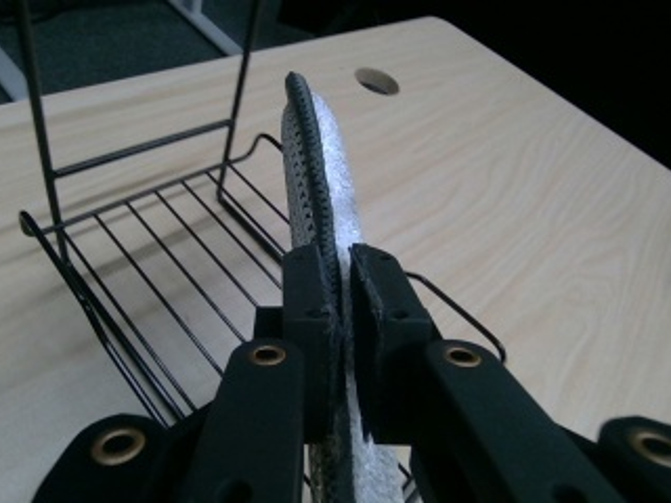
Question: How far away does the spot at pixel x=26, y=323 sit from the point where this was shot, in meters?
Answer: The depth is 0.208 meters.

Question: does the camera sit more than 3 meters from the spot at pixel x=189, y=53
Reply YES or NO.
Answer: NO

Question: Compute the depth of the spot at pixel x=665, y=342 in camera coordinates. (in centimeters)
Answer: Close to 36.7 centimeters.

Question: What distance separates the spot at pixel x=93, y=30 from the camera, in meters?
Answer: 1.562 meters or so.

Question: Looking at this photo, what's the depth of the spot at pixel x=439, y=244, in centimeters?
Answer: Approximately 34.7 centimeters.

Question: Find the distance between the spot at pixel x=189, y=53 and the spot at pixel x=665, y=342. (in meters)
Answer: Roughly 1.733 meters.

